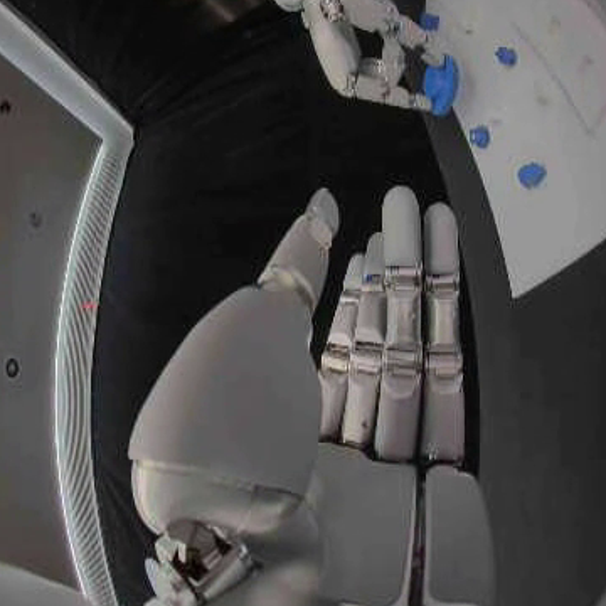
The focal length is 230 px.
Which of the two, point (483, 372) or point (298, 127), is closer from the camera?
point (483, 372)

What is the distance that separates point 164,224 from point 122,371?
59.9 cm

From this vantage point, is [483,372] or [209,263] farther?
[209,263]

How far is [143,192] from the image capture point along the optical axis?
1066 millimetres

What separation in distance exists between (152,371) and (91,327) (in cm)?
65.8

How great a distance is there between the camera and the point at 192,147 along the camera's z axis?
1002mm

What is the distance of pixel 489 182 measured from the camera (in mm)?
220

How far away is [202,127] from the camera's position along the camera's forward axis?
1.01 meters

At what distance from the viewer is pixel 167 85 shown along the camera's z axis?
42.28 inches

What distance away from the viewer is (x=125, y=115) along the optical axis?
1118mm

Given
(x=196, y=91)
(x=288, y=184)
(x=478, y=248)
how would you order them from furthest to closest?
(x=196, y=91) > (x=288, y=184) > (x=478, y=248)

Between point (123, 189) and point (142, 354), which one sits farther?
point (123, 189)

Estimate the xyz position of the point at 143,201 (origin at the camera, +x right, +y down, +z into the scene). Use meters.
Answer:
(-0.877, -0.458, 1.050)

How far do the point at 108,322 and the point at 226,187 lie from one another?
870 millimetres

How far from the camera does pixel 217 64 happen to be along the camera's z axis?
108.6 centimetres

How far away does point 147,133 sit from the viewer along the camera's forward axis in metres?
1.22

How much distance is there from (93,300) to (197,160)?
2.994ft

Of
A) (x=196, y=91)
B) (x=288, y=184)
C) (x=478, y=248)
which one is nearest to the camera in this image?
(x=478, y=248)

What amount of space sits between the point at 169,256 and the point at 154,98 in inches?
40.77

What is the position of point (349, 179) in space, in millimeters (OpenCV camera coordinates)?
(153, -325, 711)

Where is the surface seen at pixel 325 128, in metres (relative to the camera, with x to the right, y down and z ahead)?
(0.089, -0.530, 0.783)

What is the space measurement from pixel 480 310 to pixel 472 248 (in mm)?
75

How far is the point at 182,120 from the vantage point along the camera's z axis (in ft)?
3.59
